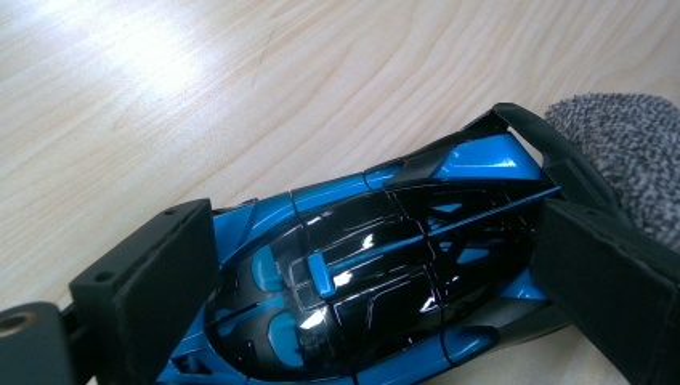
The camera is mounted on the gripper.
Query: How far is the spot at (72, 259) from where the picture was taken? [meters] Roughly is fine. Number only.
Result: 0.12
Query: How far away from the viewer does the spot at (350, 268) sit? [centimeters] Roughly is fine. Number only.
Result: 9
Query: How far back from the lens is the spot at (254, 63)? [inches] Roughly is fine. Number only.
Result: 7
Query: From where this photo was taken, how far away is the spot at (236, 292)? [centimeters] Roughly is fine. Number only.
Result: 9
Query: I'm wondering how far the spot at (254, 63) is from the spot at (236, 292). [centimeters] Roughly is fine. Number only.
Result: 12
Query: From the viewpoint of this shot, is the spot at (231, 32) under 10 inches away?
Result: yes
